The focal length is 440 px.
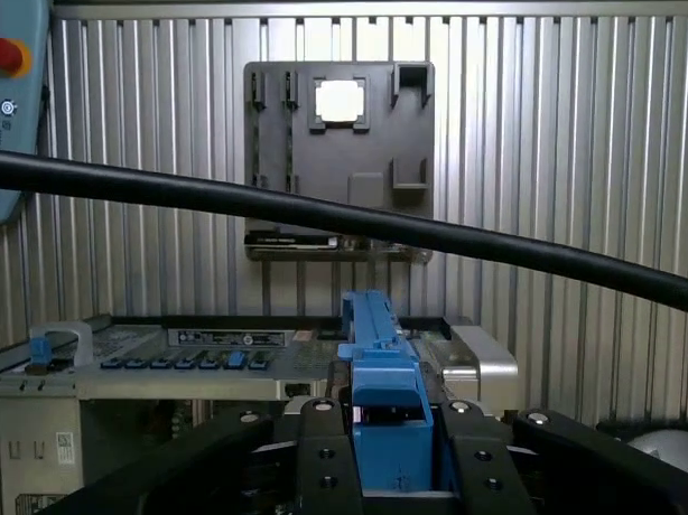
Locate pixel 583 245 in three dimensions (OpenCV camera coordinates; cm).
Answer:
(27.0, -1.3, 49.2)

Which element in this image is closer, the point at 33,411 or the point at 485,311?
the point at 33,411

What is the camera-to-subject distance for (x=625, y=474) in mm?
83

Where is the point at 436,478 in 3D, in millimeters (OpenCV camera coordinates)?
(23, 56, 111)

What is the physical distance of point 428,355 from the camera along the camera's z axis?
1.272 ft

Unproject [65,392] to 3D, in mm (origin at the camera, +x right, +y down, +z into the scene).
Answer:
(-216, 105, 339)

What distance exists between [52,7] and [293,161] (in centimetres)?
30.2

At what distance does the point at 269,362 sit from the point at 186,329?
15.9 cm

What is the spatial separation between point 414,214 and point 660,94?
30.2 cm

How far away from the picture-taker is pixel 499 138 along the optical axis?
484 millimetres

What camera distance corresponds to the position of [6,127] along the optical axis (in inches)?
18.03

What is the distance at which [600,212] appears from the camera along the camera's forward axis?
48.6cm

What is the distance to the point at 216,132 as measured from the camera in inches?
19.32

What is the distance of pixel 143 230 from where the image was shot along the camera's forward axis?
1.639ft

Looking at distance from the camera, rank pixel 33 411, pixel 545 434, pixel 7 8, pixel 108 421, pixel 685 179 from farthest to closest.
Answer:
pixel 685 179
pixel 7 8
pixel 108 421
pixel 33 411
pixel 545 434

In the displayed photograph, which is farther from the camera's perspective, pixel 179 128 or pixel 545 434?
pixel 179 128

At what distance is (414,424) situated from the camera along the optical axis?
4.38 inches

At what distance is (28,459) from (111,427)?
0.200 ft

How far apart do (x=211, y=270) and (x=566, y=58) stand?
18.03 inches

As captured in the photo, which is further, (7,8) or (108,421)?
(7,8)

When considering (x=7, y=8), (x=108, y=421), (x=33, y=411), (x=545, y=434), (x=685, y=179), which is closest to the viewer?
(x=545, y=434)

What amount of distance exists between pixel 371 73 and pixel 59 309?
1.449ft

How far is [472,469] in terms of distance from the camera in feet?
0.271
